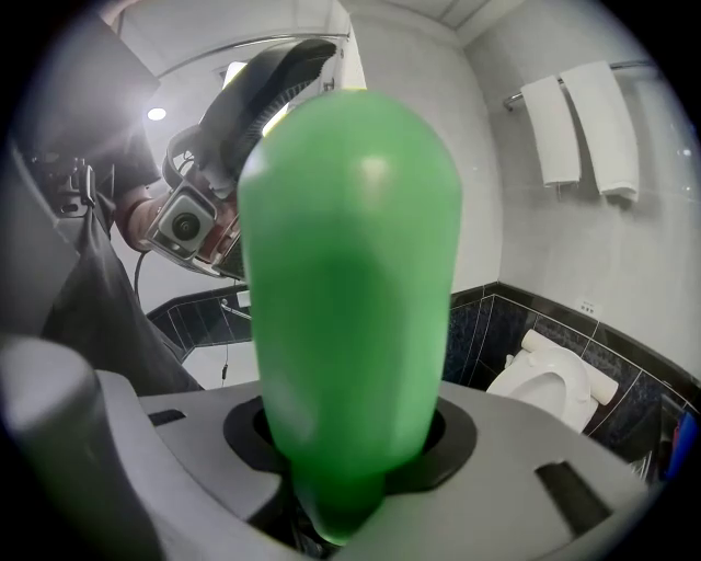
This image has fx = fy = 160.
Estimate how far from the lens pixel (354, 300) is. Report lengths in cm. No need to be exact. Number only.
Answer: 4
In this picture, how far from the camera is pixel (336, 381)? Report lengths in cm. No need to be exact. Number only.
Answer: 4
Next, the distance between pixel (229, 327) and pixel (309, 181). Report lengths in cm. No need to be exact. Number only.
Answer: 157
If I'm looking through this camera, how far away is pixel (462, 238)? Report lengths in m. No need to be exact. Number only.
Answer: 0.51
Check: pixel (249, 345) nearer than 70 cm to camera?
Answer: No.
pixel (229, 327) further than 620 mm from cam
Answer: Yes.
